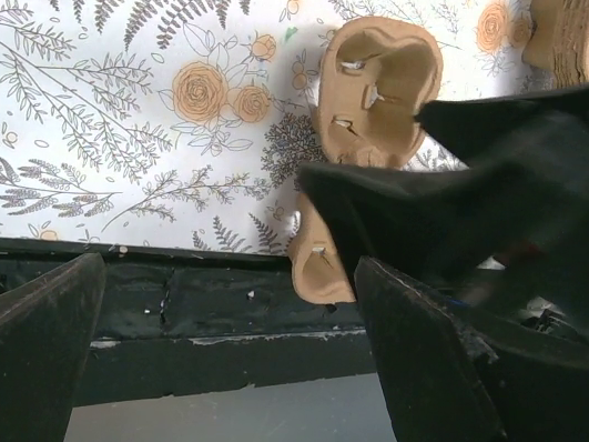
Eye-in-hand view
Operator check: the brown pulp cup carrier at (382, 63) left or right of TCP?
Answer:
right
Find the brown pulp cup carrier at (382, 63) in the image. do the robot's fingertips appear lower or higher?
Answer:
lower
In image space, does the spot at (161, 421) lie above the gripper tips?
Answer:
no
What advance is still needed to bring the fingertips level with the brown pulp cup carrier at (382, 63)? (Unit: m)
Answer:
0.225m
